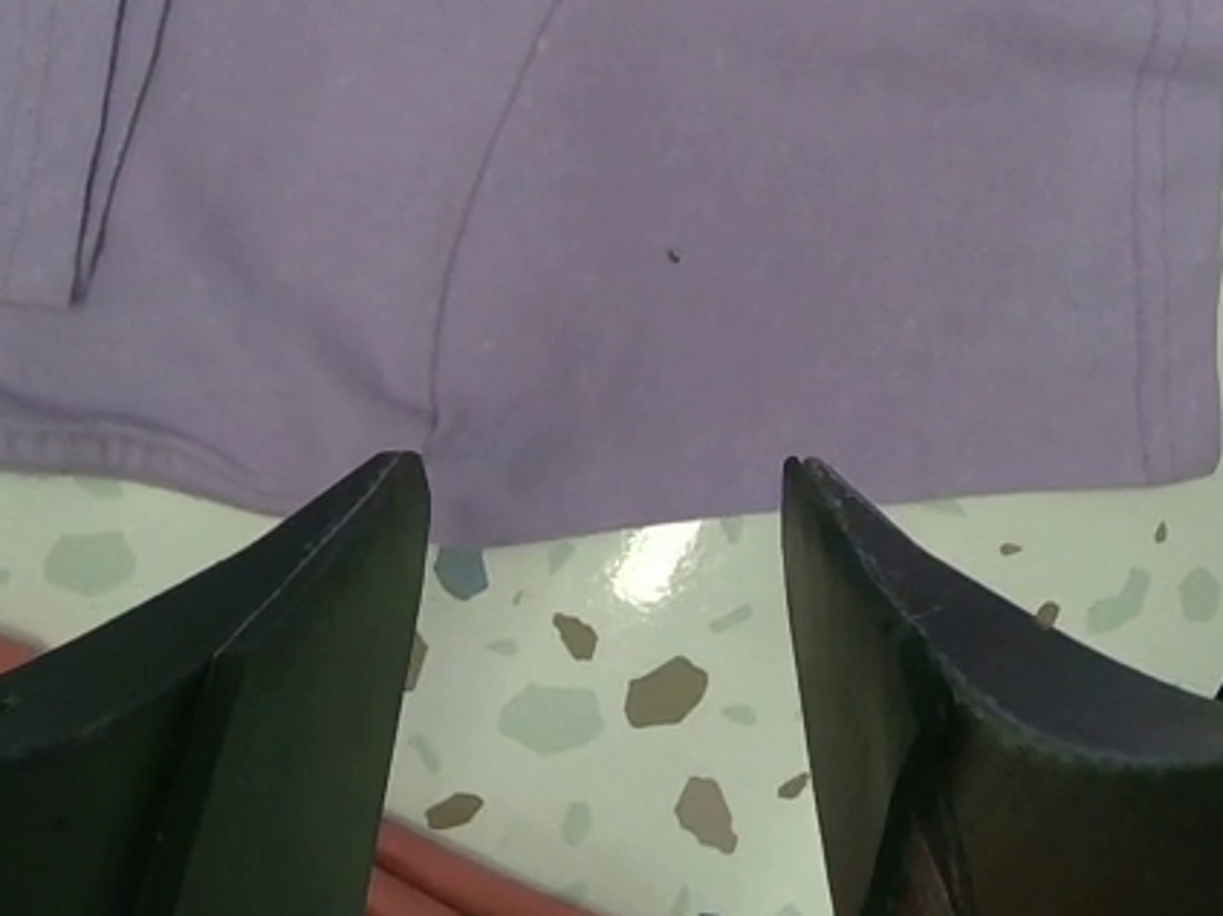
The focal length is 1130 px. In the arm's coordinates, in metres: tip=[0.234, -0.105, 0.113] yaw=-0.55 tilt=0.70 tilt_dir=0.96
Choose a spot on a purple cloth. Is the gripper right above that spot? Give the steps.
Purple cloth: at (608, 50)
Going straight down, the gripper lands at: (596, 332)
Gap right in the image ≈ 0.003 m
Gap up in the image ≈ 0.062 m
Image right, in the arm's axes = (cos(yaw), sin(yaw)) = (cos(-0.55), sin(-0.55)) = (0.853, -0.523)
Image up, in the arm's axes = (-sin(yaw), cos(yaw)) = (0.523, 0.853)
Move = gap right × image right + gap up × image up = 0.003 × (0.853, -0.523) + 0.062 × (0.523, 0.853) = (0.035, 0.051) m
Goal = tip + move = (0.234, -0.105) + (0.035, 0.051) = (0.269, -0.054) m
Distance to move = √(0.035² + 0.051²) = 0.062 m
Lined up (within 0.02 m)? 0.062 ≥ 0.02, so no
